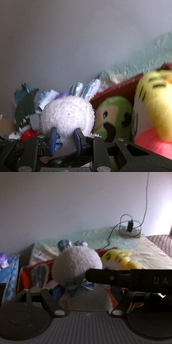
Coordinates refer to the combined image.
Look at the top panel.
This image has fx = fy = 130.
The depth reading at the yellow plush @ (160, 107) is 4.2 inches.
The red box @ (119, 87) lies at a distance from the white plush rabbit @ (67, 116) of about 4.9 inches.
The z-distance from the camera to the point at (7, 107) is 51.8 inches.
